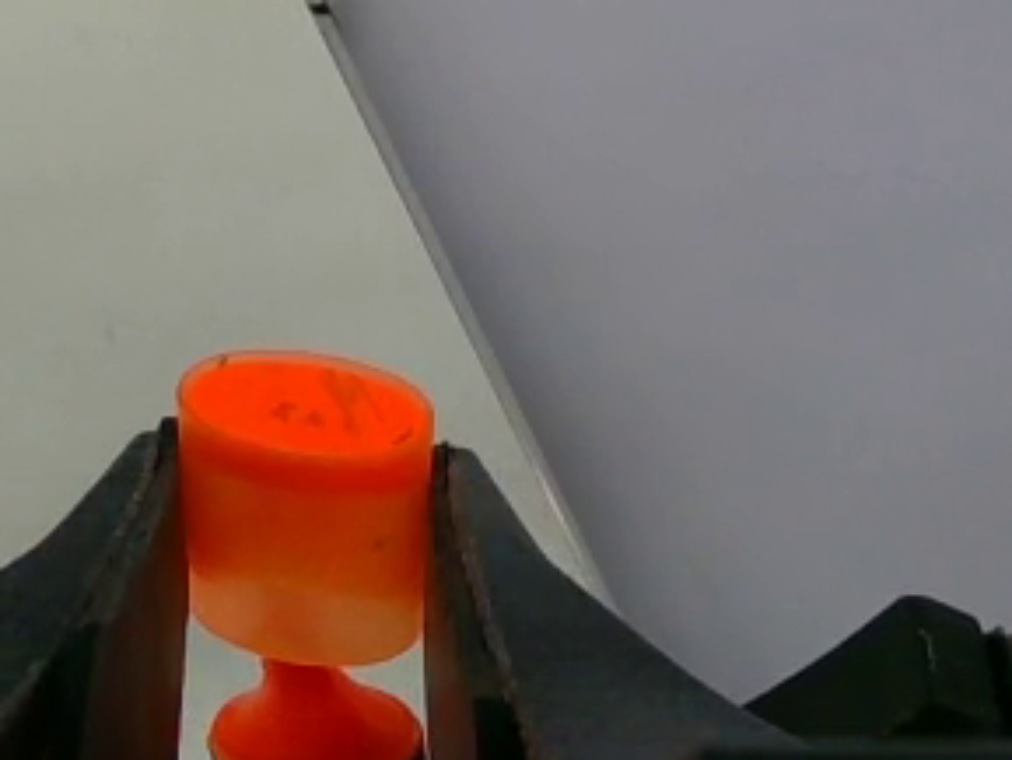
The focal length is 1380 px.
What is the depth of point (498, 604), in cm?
9.7
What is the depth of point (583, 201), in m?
0.773
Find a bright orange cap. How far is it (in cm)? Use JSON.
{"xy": [302, 443], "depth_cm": 13.4}
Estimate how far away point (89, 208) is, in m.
0.679
